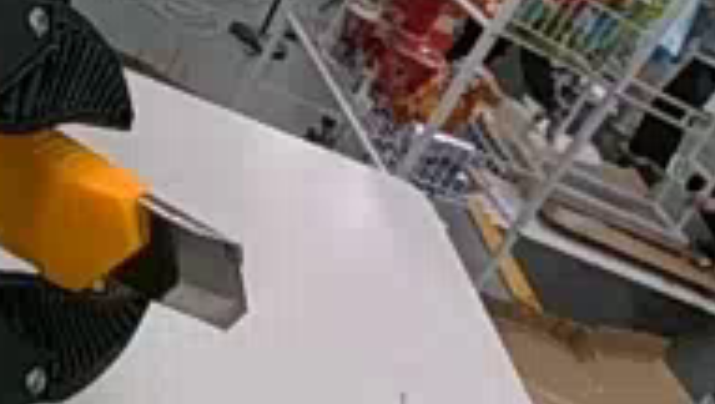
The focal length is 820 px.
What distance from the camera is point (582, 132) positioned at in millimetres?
1278

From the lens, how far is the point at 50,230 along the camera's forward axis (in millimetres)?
165

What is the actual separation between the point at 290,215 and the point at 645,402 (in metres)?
2.027

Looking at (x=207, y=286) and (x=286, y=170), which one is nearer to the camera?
(x=207, y=286)

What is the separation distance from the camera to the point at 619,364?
2.570 metres

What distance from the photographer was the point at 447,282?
30.61 inches

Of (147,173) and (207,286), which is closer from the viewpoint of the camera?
(207,286)

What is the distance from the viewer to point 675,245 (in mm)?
4210

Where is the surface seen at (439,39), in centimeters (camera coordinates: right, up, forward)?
(17.3, 33.9, 168.3)

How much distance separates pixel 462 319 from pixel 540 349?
1.786 m

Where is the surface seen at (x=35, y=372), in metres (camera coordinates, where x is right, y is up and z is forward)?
(-0.062, -0.033, 0.159)

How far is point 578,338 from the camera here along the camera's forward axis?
2.542m

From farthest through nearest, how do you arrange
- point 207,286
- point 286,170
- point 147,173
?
point 286,170
point 147,173
point 207,286

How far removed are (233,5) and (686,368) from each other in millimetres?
2726

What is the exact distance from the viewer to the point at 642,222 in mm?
4238

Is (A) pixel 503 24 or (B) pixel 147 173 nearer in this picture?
(B) pixel 147 173

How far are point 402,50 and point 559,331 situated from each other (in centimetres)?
131.7

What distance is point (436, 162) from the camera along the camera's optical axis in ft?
4.433

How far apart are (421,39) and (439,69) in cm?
11.9

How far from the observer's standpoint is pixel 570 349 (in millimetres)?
2508

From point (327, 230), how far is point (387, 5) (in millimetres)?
1025

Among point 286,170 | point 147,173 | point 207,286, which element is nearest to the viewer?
point 207,286

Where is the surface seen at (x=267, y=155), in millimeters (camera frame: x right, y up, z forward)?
(-89, 47, 821)
